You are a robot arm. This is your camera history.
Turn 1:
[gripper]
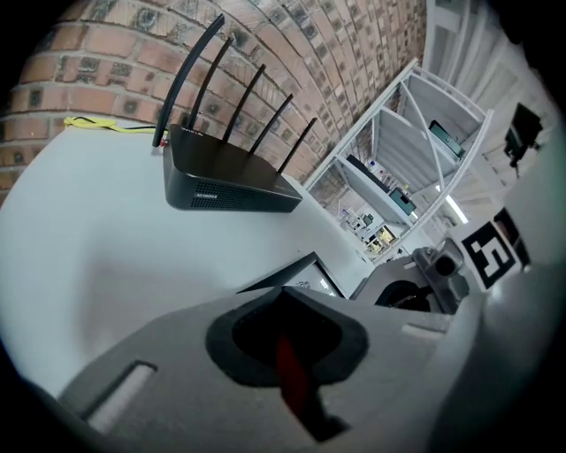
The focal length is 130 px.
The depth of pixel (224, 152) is 7.8 inches.
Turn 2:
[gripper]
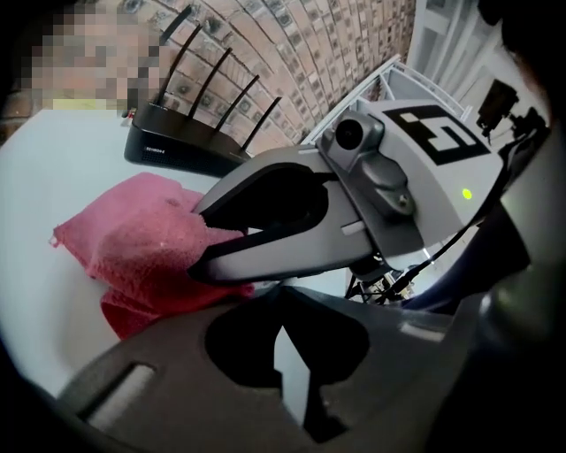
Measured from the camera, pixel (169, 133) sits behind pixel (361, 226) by 1.5 inches.
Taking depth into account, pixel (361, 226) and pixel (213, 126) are 20.8 inches apart.
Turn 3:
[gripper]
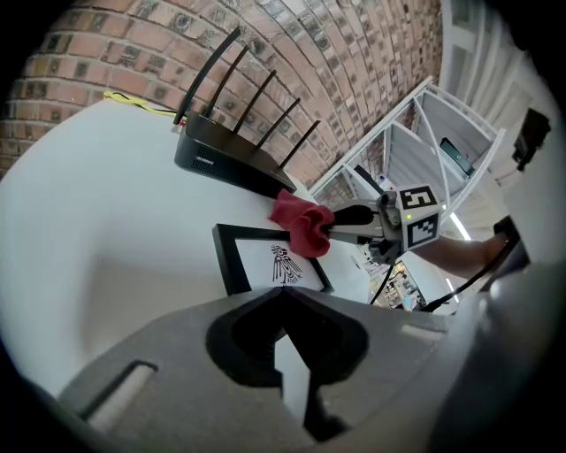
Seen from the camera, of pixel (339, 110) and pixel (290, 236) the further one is pixel (339, 110).
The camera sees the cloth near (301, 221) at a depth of 8.1 inches.
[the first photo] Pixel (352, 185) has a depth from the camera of 47.1 inches.
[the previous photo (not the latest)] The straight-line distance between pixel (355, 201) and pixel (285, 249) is 2.3 inches.
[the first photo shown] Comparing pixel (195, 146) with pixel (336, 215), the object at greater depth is pixel (336, 215).
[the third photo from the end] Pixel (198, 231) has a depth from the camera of 4.9 inches.
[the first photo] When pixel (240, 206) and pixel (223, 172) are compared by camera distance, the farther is pixel (240, 206).
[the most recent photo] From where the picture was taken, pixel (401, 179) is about 39.4 inches away.
